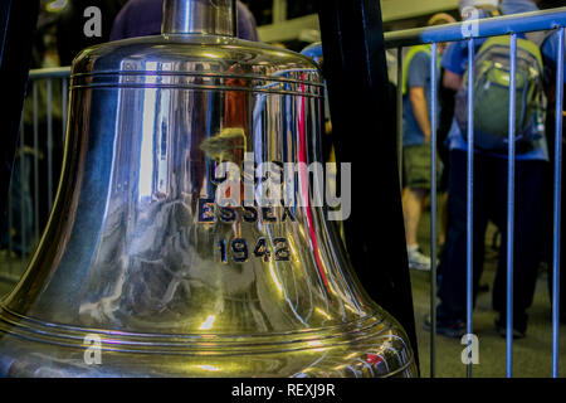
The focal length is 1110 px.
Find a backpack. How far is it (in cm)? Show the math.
Location: (499, 96)
Endpoints: (496, 150), (510, 38)
Size in pixels = sqrt((510 - 496)**2 + (150 - 38)**2) = 113 px
Real size ~ 49.8 cm
Depth = focal length * real size / size in pixels = 1110 * 49.8 / 113 = 489.2 cm
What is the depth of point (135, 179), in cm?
276.9
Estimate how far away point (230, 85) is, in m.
2.76
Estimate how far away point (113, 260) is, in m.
2.75
